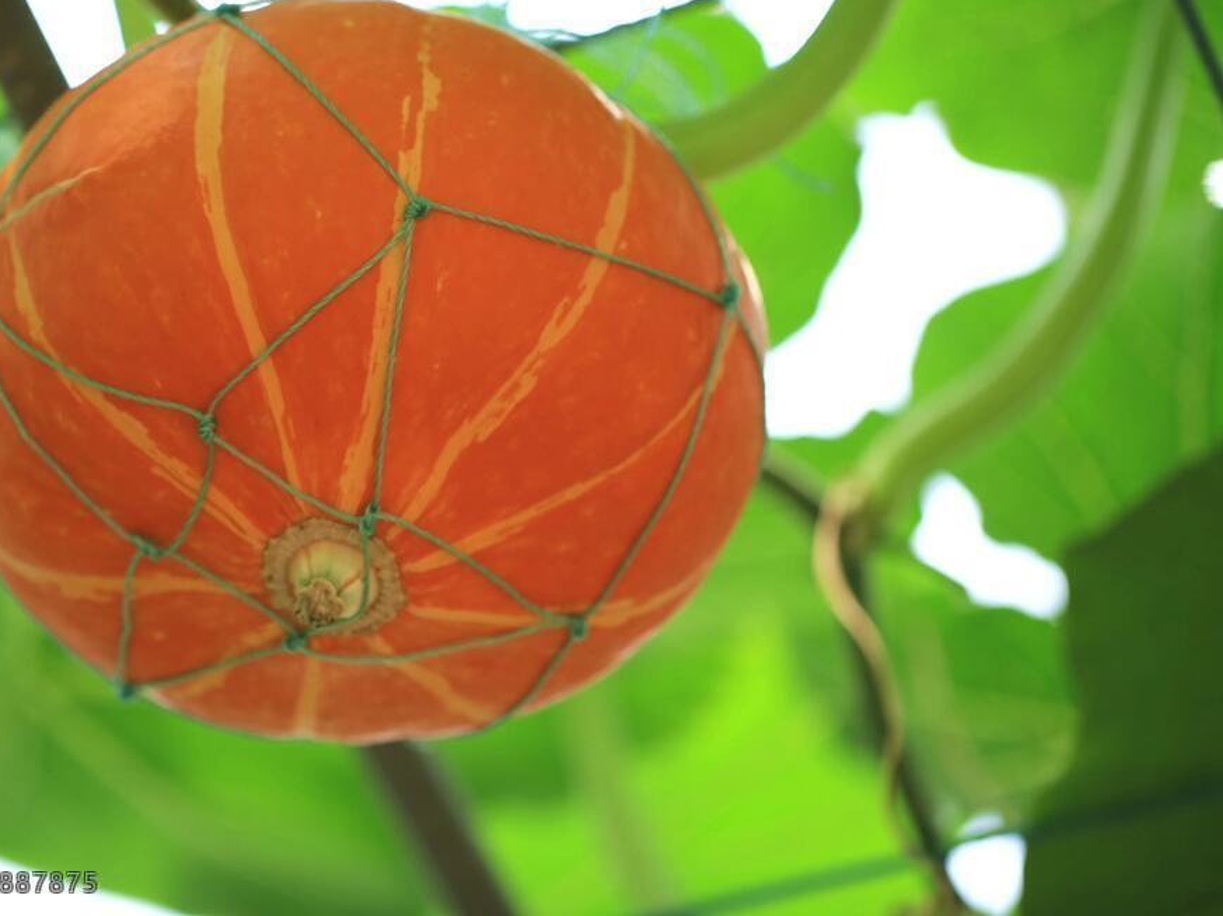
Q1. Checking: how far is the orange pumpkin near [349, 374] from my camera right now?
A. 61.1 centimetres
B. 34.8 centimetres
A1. A

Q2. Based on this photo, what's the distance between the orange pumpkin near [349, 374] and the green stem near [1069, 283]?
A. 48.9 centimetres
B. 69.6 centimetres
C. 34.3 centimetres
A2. C

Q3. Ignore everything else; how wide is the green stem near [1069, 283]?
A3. 1.9 centimetres

